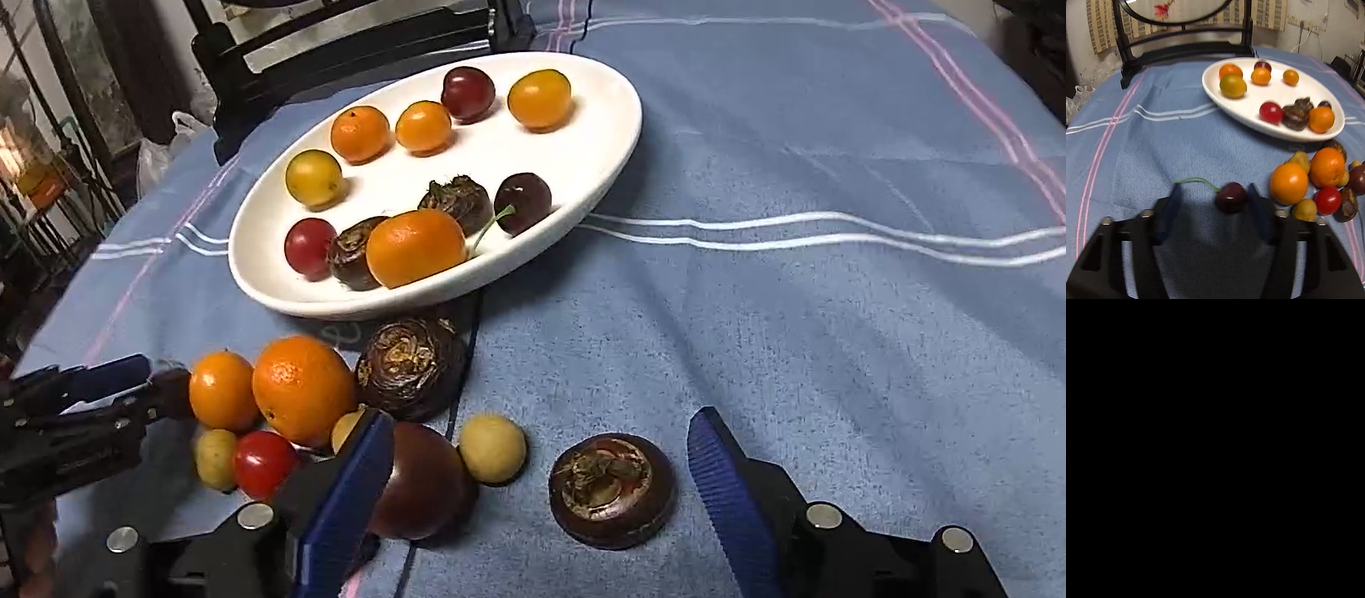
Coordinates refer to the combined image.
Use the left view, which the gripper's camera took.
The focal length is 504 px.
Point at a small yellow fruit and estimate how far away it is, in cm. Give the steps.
Position in the image: (491, 449)
Opposite edges: (475, 414), (512, 479)
Apparent size = sqrt((512 - 475)**2 + (479 - 414)**2) = 75 px
True size ~ 2.5 cm
Depth = focal length * true size / apparent size = 504 * 2.5 / 75 = 16.8 cm
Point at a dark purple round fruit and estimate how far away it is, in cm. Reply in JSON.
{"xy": [422, 481], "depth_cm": 13.5}
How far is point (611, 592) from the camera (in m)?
0.128
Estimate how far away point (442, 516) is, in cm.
13.8
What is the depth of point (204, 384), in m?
0.186
